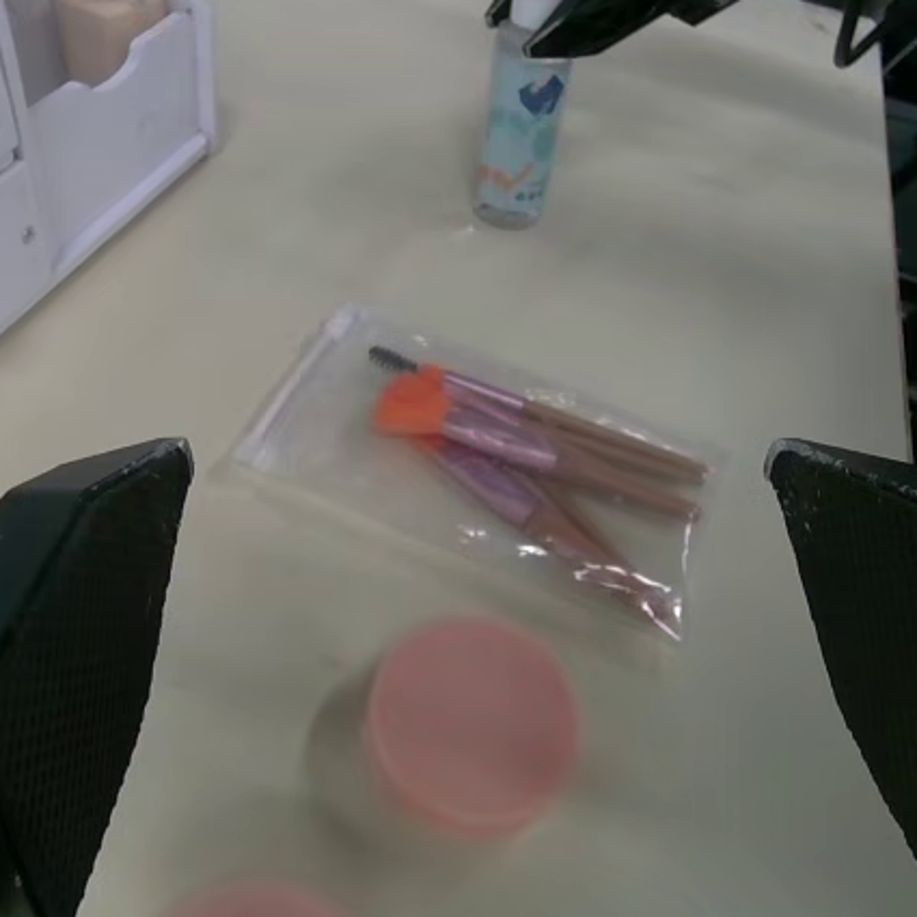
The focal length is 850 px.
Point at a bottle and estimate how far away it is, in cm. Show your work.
Location: (525, 85)
Edge pixels: (491, 86), (564, 96)
Span in pixels = √((564 - 491)² + (96 - 86)²) = 74 px
Real span ≈ 3.1 cm
Depth = focal length · real span / span in pixels = 850 · 3.1 / 74 = 35.6 cm
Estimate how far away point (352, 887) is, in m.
0.20
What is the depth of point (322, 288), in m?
0.36
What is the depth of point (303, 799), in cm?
21.4
